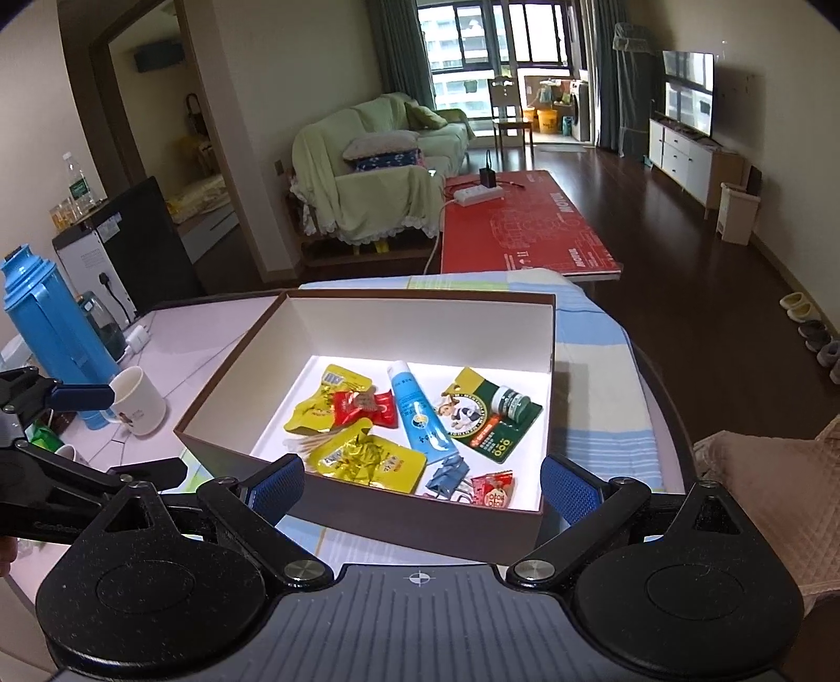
Input: I need the blue tube at the white mug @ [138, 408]. Do I move it left or right in the picture?
Output: Left
Input: Taking the box @ [500, 334] as reference, does the white mug lie to the right or left of it in the picture?
Output: Left
Input: Does the blue tube measure less than 2 centimetres in width? Yes or no?
Output: No
Input: Which side is the red sachet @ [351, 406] on compared to the white mug in the image, right or left?
Output: Right
